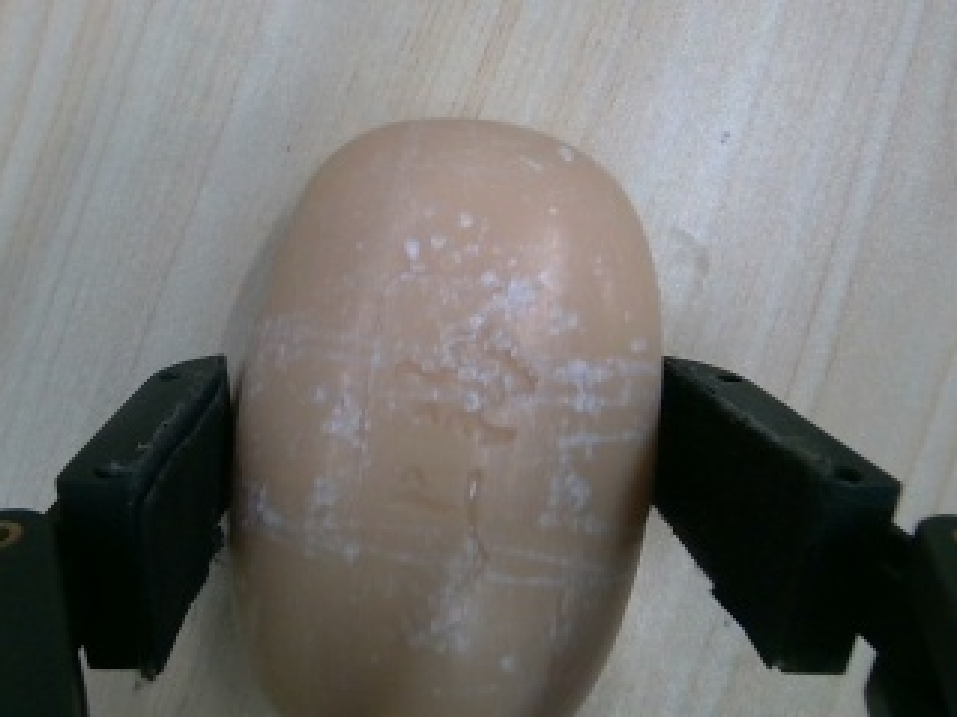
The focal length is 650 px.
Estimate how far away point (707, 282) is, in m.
0.109
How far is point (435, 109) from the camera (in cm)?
10.9
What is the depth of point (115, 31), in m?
0.109
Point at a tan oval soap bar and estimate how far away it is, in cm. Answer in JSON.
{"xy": [453, 371], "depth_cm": 7.4}
